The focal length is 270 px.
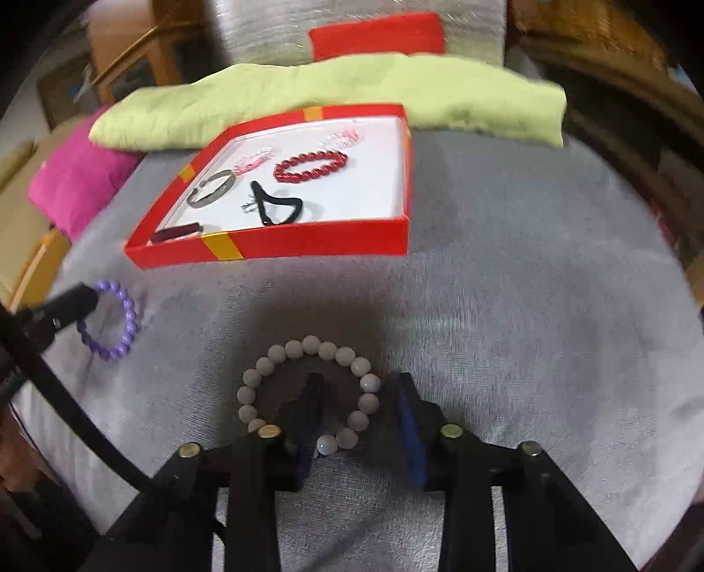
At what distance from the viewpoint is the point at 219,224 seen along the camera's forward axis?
0.209 meters

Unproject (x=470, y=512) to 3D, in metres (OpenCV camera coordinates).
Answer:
(0.026, 0.047, 0.045)

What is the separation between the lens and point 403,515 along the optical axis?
0.298 ft

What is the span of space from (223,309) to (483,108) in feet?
1.259

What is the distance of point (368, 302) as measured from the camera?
0.151 metres

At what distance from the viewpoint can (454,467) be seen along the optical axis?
6.2cm

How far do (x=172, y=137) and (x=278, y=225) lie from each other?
0.380 m

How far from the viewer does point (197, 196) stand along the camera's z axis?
25.1 cm

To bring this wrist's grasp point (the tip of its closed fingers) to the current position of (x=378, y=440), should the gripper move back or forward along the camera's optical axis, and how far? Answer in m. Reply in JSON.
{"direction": "back", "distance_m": 0.019}

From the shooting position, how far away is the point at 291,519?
0.308ft

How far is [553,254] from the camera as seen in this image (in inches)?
6.41

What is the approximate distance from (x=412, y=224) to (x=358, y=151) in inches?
4.95

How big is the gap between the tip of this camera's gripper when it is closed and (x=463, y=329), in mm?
62

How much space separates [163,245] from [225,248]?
6.2cm

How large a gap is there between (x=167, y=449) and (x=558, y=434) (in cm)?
21.2

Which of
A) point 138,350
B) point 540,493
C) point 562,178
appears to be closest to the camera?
point 540,493

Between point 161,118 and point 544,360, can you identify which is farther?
point 161,118

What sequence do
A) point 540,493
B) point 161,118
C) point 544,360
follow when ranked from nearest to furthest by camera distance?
point 540,493, point 544,360, point 161,118

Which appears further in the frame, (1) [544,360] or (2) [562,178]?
(2) [562,178]

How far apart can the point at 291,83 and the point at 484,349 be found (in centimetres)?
42.2

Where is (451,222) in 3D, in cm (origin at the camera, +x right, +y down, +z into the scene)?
(7.0, -6.5, 18.4)

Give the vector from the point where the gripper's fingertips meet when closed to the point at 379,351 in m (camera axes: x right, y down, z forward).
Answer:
(0.010, -0.016, 0.004)

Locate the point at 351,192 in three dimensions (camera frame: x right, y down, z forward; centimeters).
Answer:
(-0.4, -9.4, 20.4)

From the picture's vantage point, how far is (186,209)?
0.790 ft

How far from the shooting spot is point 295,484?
61 mm

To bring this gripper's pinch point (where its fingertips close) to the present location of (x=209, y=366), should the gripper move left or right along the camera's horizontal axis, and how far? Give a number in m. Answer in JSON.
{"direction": "left", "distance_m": 0.086}

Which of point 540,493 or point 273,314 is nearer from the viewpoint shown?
point 540,493
